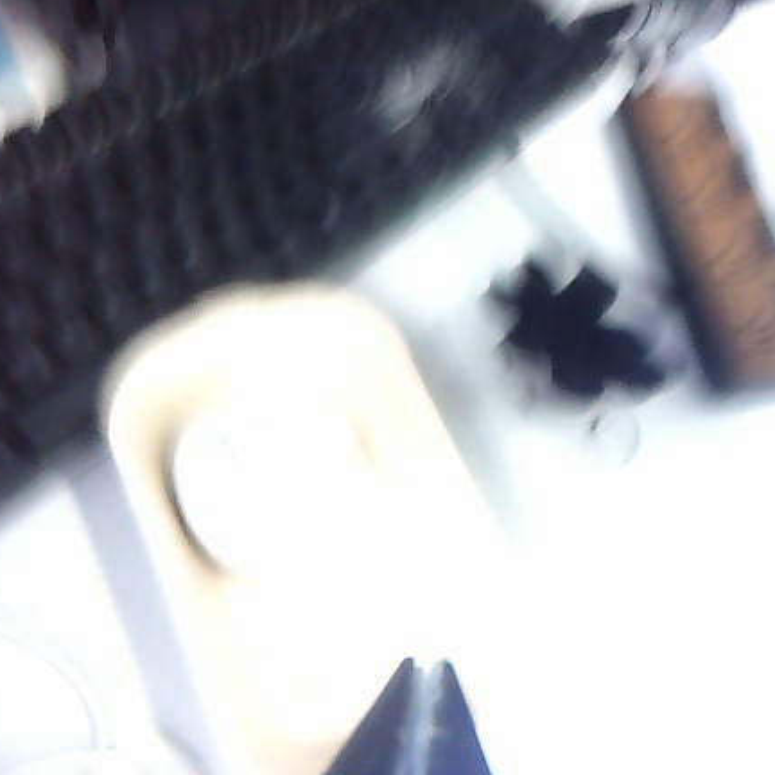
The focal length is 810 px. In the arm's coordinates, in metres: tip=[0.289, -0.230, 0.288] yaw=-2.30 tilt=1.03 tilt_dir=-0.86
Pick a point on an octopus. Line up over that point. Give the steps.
Octopus: pixel (578, 325)
Where the gripper would land: (326, 764)
Gap right in the image ≈ 0.107 m
Gap up in the image ≈ 0.211 m
Image right, in the arm's axes = (cos(yaw), sin(yaw)) = (cos(-2.30), sin(-2.30)) = (-0.666, -0.746)
Image up, in the arm's axes = (-sin(yaw), cos(yaw)) = (0.746, -0.666)
Move = gap right × image right + gap up × image up = 0.107 × (-0.666, -0.746) + 0.211 × (0.746, -0.666) = (0.086, -0.220) m
Target = tip + move = (0.289, -0.230) + (0.086, -0.220) = (0.375, -0.450) m
Distance to move = √(0.086² + (-0.220)²) = 0.236 m
Lined up before moving (within 0.02 m)? 0.236 ≥ 0.02, so no
